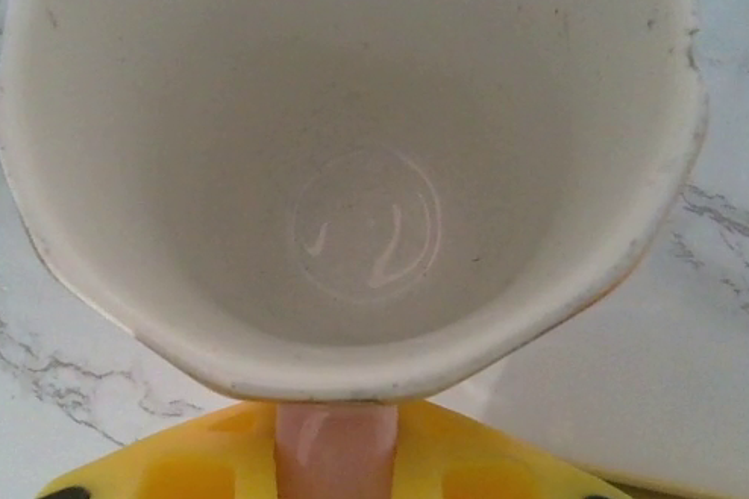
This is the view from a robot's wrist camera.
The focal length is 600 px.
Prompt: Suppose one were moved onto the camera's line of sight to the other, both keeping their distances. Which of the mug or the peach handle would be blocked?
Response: the mug

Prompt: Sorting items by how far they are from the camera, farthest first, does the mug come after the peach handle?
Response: no

